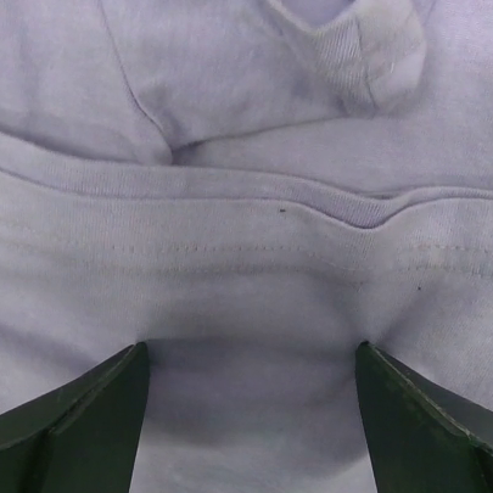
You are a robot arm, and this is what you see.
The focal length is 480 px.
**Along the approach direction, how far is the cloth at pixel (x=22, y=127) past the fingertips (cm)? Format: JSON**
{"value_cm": 3.9}

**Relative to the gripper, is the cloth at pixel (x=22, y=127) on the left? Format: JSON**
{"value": true}

